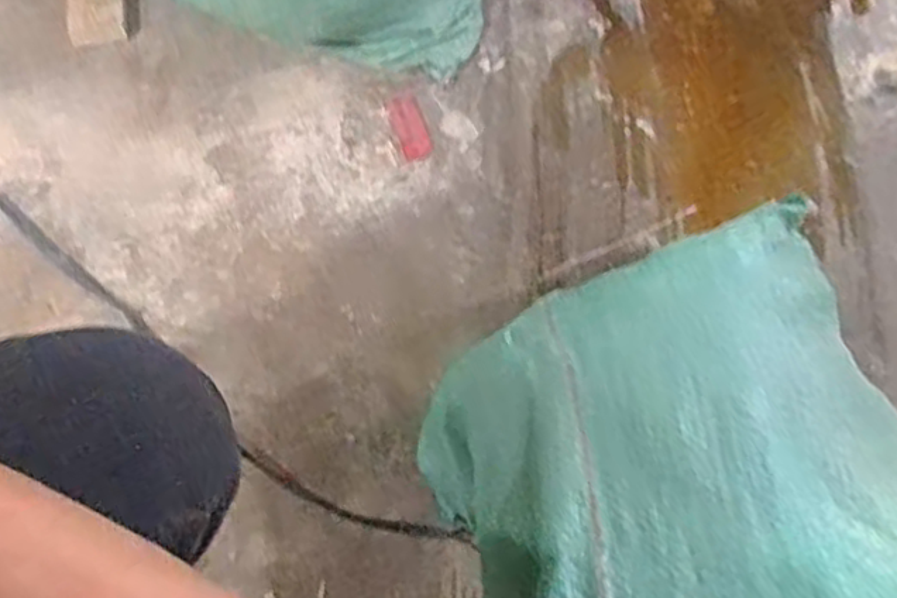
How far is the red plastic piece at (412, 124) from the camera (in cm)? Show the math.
Opposite edges: (398, 96), (420, 161)
Real span ~ 6.6 cm
Span in the image = sqrt((420 - 398)**2 + (161 - 96)**2) = 69 px
Focal length ~ 850 px
Depth = focal length * real span / span in the image = 850 * 6.6 / 69 = 81.3 cm
